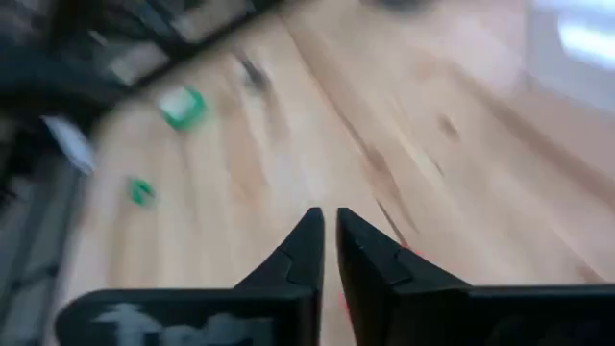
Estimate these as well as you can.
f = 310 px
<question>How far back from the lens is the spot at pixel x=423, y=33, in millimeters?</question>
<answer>About 350 mm from the camera.</answer>
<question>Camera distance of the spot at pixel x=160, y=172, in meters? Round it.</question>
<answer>Looks like 0.41 m.</answer>
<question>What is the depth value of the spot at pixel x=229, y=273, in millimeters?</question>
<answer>That's 278 mm.</answer>
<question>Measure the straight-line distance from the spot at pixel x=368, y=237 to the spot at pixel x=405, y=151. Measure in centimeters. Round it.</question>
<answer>Approximately 21 cm.</answer>
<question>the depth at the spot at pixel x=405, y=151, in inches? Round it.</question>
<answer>11 in, roughly.</answer>
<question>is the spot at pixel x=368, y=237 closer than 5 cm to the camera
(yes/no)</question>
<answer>No.</answer>
